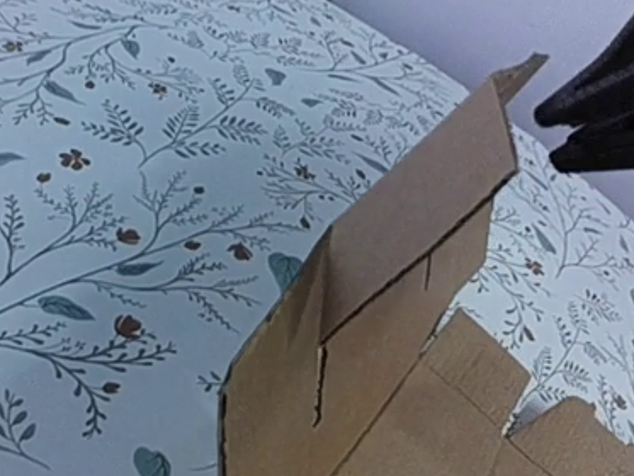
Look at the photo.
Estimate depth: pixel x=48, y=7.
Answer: 15.9 in
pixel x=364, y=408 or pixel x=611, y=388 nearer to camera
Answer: Pixel x=364, y=408
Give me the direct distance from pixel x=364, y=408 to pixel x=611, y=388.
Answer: 8.1 in
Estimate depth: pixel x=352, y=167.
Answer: 15.5 in
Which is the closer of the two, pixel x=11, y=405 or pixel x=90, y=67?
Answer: Pixel x=11, y=405
